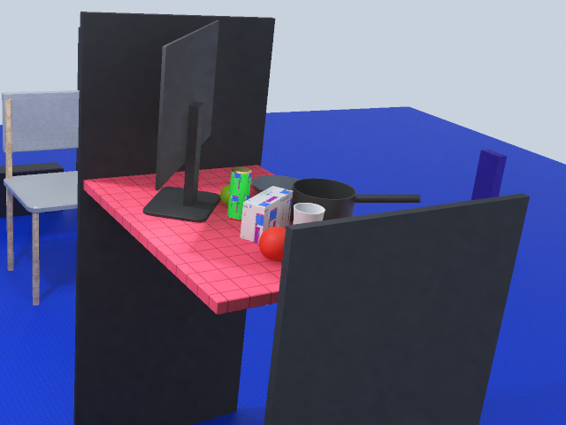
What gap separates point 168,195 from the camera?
2.177m

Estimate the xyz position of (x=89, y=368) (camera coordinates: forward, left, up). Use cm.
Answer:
(248.4, 60.3, -48.7)

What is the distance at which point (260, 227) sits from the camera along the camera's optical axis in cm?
193.6

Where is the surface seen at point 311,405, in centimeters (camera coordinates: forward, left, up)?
(153.0, -5.5, -37.1)

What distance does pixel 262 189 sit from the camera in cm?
220.5

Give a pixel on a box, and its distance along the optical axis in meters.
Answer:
(265, 212), 1.927 meters

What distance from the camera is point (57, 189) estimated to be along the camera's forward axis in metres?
3.545

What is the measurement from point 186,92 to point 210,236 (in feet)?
1.189

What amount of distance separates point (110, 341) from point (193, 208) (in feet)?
2.111

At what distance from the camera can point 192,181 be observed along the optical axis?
2.087 metres

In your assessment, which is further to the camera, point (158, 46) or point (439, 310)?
point (158, 46)

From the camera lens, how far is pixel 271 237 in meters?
1.822

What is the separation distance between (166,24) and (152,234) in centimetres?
64.7

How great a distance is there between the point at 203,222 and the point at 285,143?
4397 millimetres

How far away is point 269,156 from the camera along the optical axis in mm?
6017

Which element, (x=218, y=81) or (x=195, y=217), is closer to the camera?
(x=195, y=217)

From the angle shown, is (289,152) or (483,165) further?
(289,152)

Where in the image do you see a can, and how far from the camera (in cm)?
[239, 191], 204.7 cm

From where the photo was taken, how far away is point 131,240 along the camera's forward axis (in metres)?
2.405
